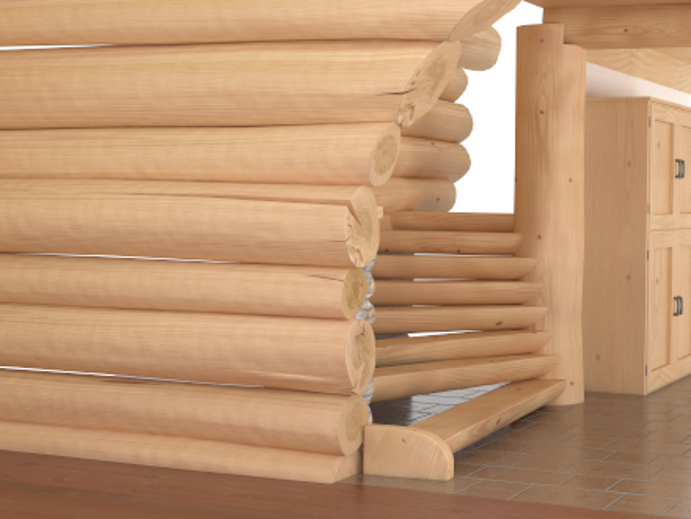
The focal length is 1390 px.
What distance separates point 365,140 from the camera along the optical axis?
7662mm

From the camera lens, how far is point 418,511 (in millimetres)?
7016

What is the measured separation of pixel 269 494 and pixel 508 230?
4.10 meters

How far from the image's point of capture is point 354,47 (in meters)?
7.76

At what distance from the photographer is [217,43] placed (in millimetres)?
8235

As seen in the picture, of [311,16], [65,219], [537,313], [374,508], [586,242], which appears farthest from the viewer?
[586,242]

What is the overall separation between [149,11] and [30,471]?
107 inches

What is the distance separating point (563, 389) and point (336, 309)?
3.37 metres

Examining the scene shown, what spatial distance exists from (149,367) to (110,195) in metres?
1.03

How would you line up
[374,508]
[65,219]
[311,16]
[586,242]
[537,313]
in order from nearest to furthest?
[374,508], [311,16], [65,219], [537,313], [586,242]

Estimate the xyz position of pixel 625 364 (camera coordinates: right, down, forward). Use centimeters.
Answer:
(227, 85, 1121)

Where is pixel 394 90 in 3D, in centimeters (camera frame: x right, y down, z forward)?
(27, -92, 759)

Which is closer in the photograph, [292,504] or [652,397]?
[292,504]

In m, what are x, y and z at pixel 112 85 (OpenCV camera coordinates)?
(-1.38, -1.03, 8.37)

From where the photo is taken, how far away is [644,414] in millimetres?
10142

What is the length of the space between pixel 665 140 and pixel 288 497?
224 inches

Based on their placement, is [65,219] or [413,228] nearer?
[65,219]

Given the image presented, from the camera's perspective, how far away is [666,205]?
38.5 ft

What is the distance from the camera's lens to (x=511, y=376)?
10019 millimetres

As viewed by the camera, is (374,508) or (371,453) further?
(371,453)

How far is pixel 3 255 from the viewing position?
29.1 feet

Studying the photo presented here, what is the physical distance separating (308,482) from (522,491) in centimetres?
117

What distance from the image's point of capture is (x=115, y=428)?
8.45m
